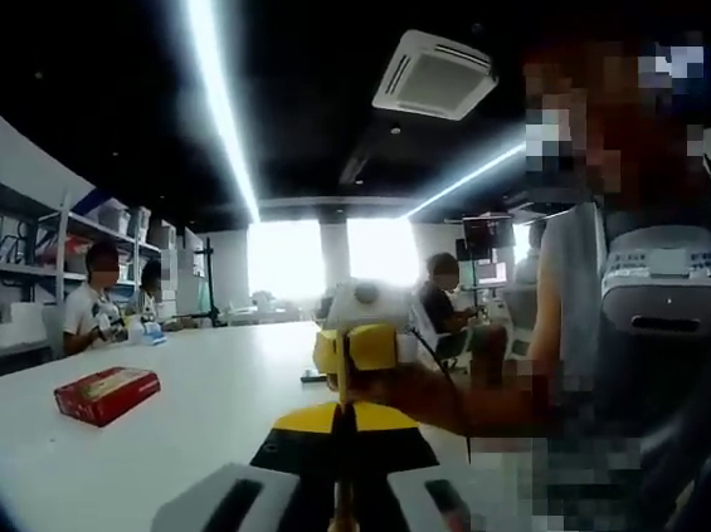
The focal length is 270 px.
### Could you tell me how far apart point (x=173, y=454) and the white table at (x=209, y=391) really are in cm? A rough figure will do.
27

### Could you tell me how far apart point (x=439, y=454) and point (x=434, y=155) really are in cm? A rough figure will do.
413

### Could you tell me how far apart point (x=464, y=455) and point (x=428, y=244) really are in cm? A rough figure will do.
556

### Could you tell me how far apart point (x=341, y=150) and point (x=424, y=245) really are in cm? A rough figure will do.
290

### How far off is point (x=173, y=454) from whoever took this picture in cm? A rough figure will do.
22

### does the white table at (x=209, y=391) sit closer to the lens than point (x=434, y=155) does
Yes.

